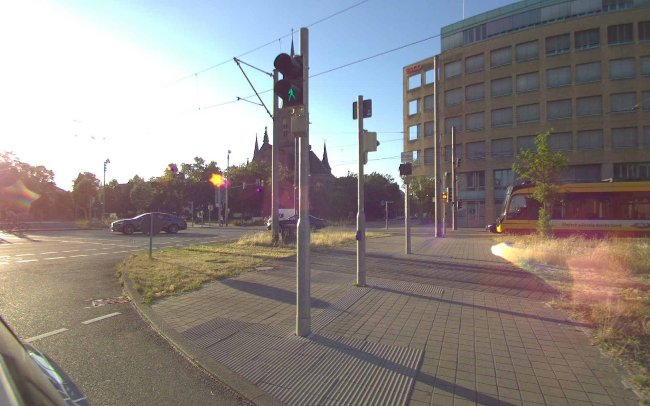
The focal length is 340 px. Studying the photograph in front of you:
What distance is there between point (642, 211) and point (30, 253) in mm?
30211

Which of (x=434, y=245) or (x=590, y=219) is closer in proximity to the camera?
(x=434, y=245)

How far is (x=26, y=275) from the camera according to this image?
743 centimetres

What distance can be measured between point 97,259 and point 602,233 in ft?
80.8

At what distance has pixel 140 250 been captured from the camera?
12743 millimetres

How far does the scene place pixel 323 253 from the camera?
37.5ft

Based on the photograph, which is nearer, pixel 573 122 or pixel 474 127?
pixel 573 122

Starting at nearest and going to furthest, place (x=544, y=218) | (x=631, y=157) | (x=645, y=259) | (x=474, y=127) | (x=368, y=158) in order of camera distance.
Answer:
(x=368, y=158)
(x=645, y=259)
(x=544, y=218)
(x=631, y=157)
(x=474, y=127)

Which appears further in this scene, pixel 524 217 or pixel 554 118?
pixel 554 118

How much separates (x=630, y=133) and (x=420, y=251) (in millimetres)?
37114

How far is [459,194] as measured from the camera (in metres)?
38.3

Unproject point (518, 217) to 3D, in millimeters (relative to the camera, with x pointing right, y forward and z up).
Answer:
(12167, 20678, -925)

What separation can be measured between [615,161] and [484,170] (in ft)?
39.8

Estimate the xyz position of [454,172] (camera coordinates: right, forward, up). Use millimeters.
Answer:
(15263, 38421, 3283)

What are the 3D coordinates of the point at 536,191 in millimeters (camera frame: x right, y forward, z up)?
(12998, 20291, 617)

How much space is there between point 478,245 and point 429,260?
466cm

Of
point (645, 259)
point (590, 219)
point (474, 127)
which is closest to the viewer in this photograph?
point (645, 259)

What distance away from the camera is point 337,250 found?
12.4m

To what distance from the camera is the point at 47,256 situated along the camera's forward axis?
11.0 meters

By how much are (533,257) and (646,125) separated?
37.4 metres

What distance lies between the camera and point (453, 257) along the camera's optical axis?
10.0 m

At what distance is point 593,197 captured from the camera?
21160 mm

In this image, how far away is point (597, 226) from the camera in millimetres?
18967
